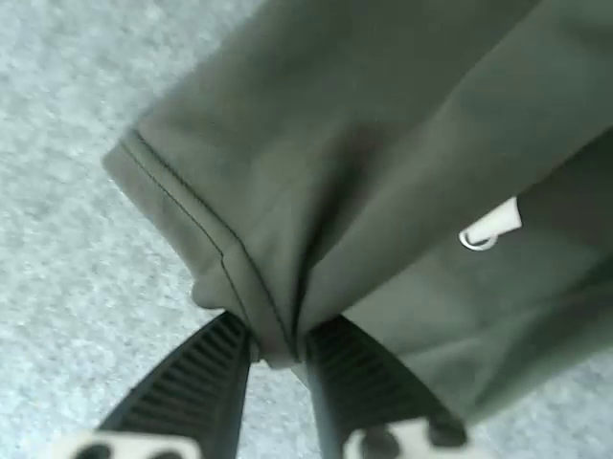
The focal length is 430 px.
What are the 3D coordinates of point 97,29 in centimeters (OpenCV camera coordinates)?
(-8.7, -8.4, 18.1)

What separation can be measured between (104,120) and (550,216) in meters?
0.182

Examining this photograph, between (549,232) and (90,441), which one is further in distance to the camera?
(549,232)

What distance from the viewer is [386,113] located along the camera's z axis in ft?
0.496

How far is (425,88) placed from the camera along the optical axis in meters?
0.147

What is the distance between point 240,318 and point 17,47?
167 millimetres

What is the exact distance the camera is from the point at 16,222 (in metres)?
0.213

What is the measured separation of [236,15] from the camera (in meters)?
0.168

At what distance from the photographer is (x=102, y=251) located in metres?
0.207

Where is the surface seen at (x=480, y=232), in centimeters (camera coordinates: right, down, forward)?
(6.2, 0.1, 15.3)

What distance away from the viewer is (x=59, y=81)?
190 millimetres

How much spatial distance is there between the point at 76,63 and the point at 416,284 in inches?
6.70

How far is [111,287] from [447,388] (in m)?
0.160

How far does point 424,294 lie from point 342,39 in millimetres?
98

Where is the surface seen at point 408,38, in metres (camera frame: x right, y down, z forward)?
(0.035, -0.064, 0.145)

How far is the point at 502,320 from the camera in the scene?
16.4cm

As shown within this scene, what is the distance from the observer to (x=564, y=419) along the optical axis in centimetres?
18.3

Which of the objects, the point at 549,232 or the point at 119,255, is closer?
the point at 549,232

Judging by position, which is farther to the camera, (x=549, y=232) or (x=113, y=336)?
(x=113, y=336)

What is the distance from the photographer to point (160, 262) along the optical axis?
202 mm

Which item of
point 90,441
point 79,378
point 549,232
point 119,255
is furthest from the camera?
point 79,378

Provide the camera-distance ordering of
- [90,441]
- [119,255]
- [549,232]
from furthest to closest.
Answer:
[119,255]
[549,232]
[90,441]

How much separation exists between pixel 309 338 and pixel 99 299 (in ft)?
0.467
